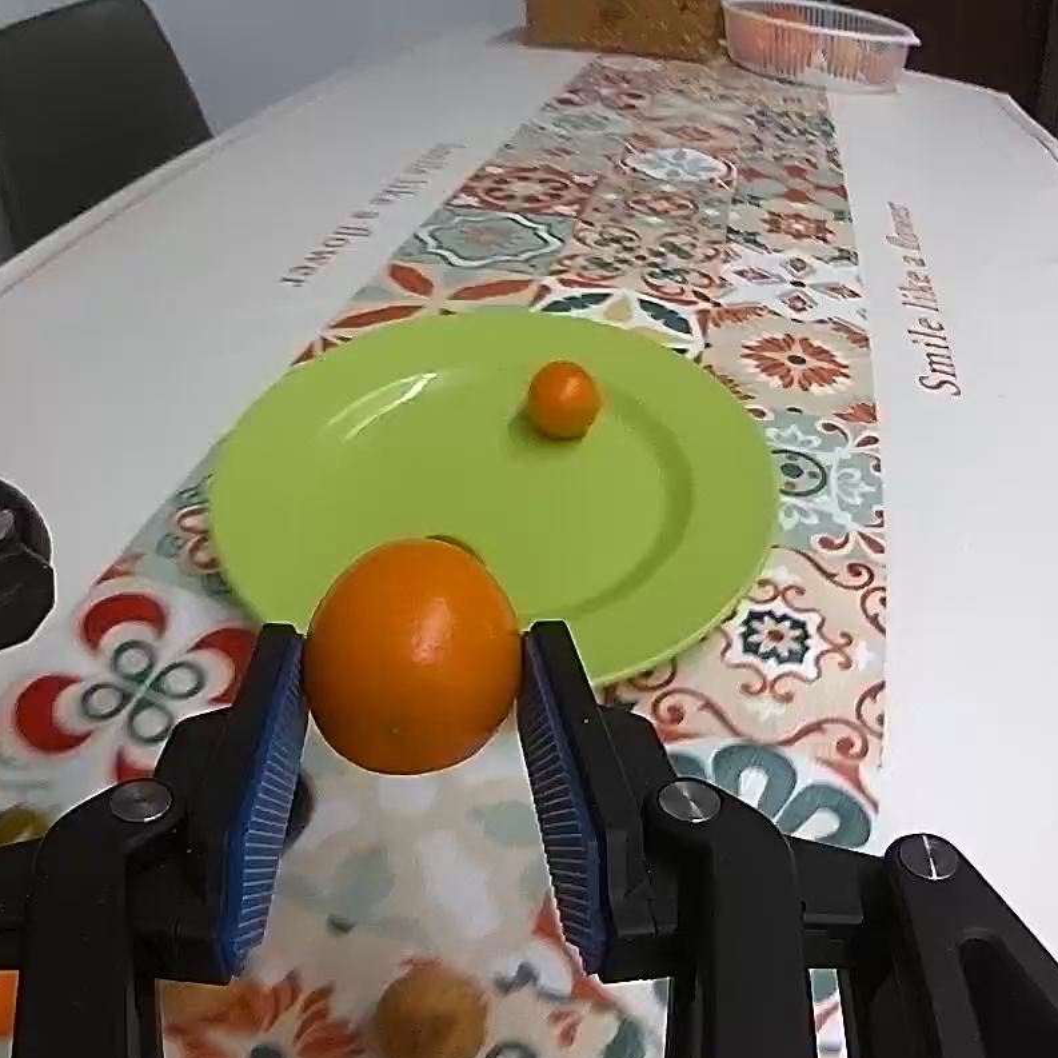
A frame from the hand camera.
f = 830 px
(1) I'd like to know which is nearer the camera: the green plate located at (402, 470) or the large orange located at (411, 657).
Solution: The large orange
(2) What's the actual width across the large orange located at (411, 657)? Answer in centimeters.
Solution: 3.0 centimeters
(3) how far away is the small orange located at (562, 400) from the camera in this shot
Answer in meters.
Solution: 0.330 meters
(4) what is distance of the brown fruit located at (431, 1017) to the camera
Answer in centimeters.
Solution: 15.3 centimeters
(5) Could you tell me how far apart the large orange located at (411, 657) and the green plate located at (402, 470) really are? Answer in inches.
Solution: 9.1 inches
